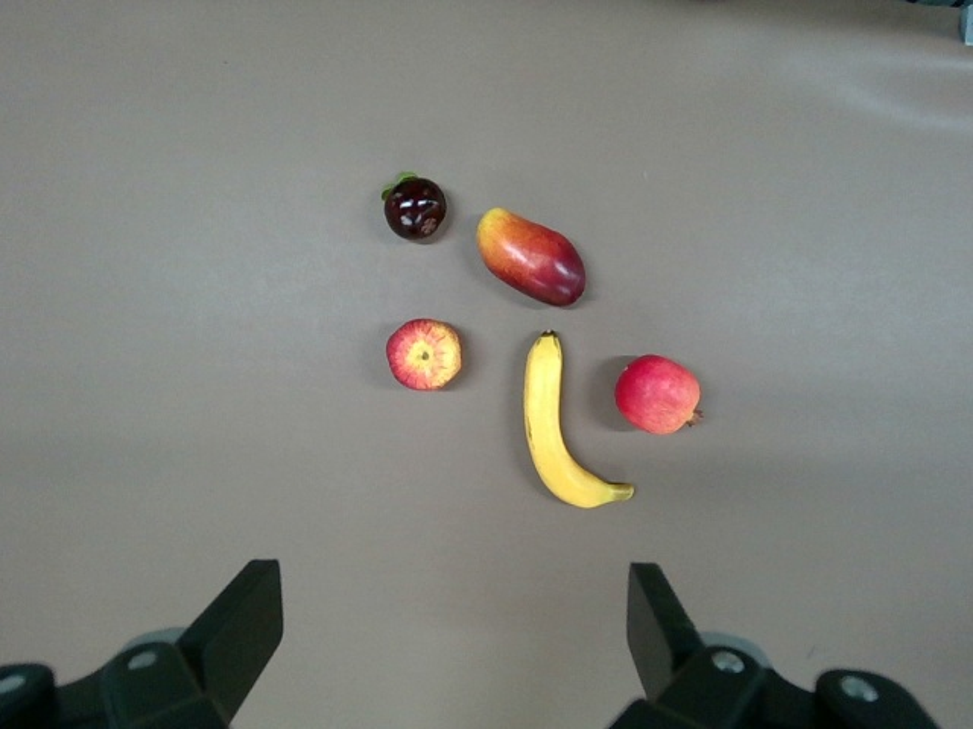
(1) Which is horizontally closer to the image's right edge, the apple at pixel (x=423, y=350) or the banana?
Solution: the banana
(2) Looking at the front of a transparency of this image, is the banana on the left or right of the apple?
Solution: right
